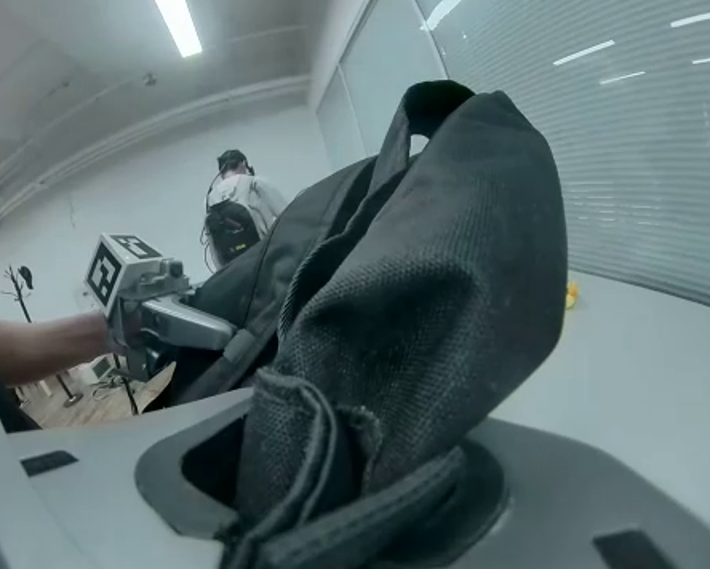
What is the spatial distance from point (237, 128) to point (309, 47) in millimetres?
1343

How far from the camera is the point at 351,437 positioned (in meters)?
0.067

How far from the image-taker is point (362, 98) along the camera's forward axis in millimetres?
1640

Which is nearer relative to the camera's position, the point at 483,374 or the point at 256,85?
the point at 483,374

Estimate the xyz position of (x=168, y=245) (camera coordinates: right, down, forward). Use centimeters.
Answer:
(-243.6, -50.1, 258.9)

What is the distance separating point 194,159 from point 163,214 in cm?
84.6

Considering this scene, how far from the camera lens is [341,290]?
75mm

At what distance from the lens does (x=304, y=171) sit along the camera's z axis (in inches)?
113.46

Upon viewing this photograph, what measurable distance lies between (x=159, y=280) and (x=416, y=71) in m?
1.539

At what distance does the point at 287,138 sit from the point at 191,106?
1.264 meters

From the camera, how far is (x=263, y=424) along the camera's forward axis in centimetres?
6.6

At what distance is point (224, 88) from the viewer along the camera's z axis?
2.085m

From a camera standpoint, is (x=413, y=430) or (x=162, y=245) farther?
(x=162, y=245)

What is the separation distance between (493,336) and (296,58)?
3558 millimetres

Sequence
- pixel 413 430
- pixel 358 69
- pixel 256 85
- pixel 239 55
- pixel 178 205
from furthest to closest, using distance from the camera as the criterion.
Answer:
pixel 178 205 → pixel 256 85 → pixel 239 55 → pixel 358 69 → pixel 413 430

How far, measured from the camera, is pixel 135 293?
17.4 centimetres

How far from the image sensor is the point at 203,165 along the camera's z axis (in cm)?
250.4

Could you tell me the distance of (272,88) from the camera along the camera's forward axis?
2.272 meters

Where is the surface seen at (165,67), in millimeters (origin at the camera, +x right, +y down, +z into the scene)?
(-1865, -2239, 1457)

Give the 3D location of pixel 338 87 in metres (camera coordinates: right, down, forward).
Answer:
(-0.104, -1.871, 1.888)

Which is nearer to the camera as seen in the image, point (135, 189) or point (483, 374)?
point (483, 374)

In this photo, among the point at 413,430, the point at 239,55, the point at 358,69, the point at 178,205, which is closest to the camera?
the point at 413,430

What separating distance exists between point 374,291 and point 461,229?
3.8cm
